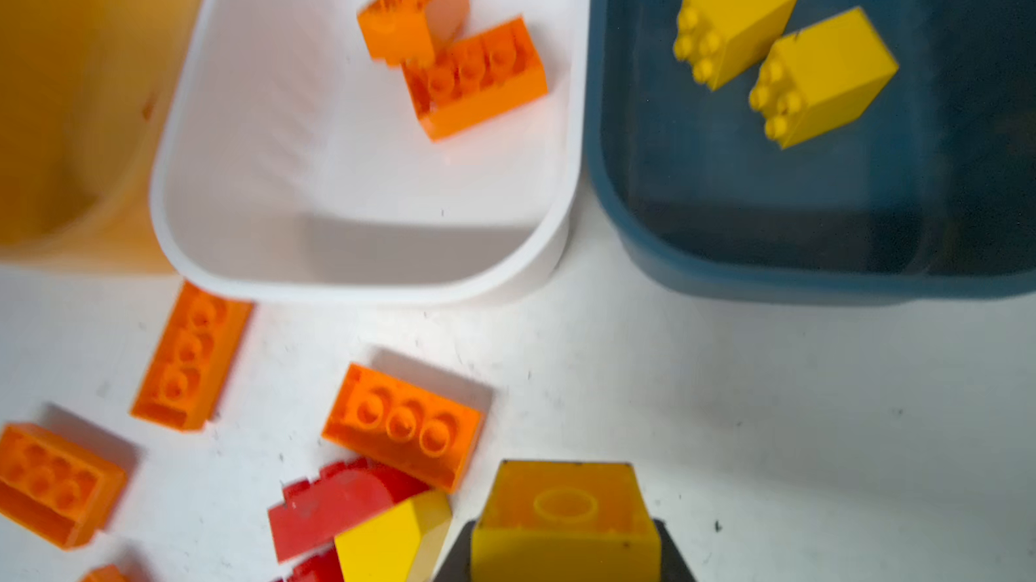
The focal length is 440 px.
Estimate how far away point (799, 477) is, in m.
0.18
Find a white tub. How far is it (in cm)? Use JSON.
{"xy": [310, 201], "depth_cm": 22.9}
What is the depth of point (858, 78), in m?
0.18
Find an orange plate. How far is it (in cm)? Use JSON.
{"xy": [484, 76], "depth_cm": 21.1}
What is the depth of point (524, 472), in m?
0.10
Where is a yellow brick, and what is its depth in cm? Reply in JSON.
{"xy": [829, 65], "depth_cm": 18.1}
